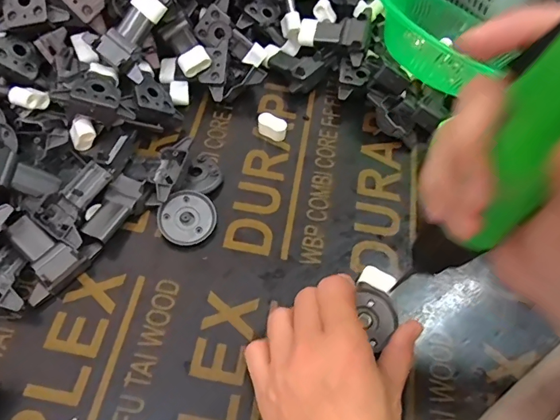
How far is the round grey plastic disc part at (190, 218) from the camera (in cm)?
34.4
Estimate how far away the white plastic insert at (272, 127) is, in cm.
39.1
